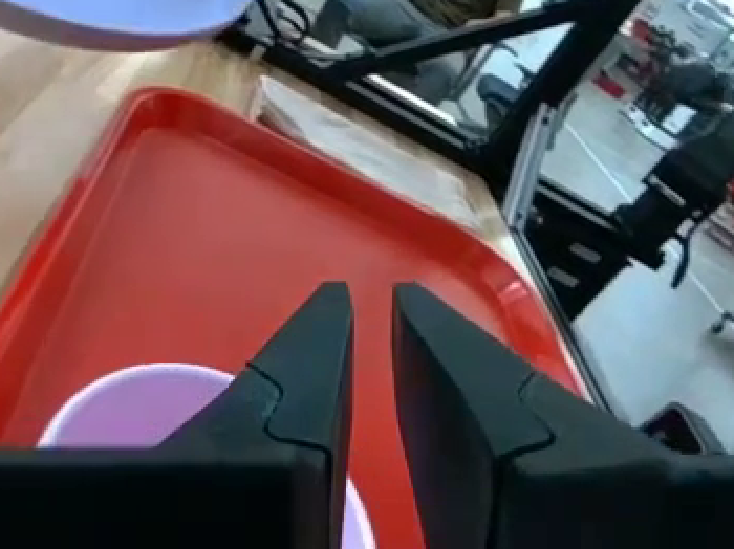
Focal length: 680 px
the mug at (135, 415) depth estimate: 18.3 cm
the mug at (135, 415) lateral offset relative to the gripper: 5.9 cm to the left
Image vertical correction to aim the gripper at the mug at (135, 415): Down
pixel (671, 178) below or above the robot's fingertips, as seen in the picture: Above
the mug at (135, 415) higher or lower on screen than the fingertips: Lower
